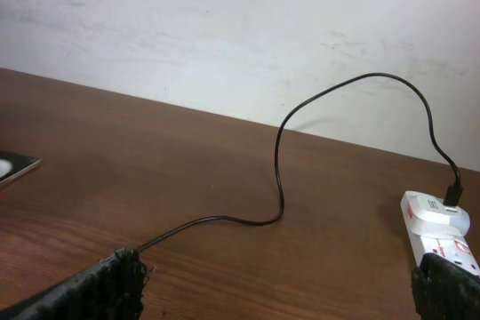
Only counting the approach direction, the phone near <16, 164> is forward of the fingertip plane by 26.5 cm.
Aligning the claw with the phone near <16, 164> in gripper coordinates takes 35.1 cm left and 9.1 cm down.
